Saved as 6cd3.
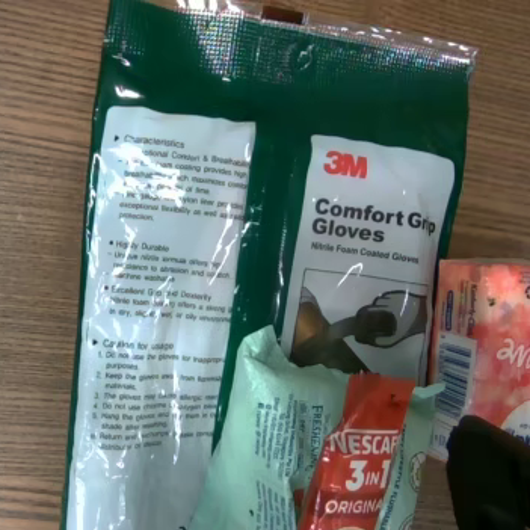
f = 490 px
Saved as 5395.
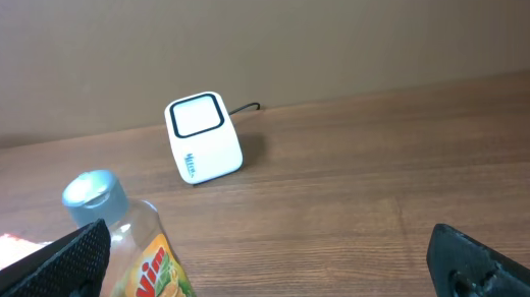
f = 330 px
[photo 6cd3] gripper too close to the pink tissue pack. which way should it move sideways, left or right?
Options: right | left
left
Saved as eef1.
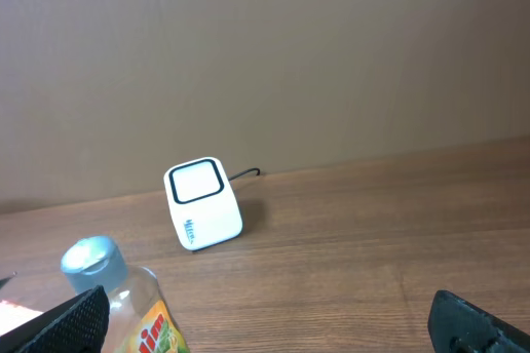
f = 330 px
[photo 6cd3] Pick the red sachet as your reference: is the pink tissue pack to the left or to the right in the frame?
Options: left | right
right
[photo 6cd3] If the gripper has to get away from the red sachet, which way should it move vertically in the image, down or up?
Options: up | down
up
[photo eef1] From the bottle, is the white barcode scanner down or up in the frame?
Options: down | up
up
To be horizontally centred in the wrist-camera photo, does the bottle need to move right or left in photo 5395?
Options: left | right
right
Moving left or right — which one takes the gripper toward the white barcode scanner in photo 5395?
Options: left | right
left
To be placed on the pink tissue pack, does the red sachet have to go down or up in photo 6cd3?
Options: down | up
up
